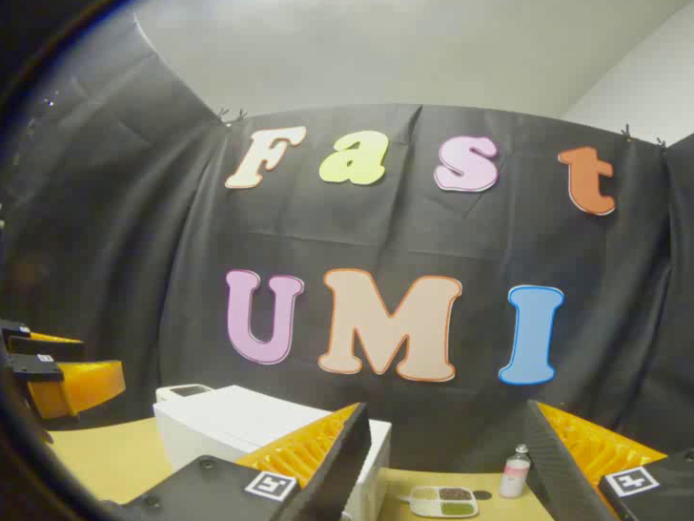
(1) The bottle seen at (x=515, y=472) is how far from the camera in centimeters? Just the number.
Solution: 49
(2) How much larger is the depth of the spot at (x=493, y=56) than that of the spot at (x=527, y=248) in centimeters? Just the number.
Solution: 75
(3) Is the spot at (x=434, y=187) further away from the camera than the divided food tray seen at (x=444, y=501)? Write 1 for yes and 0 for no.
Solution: 1
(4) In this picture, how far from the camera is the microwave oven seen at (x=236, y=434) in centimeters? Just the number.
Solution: 46
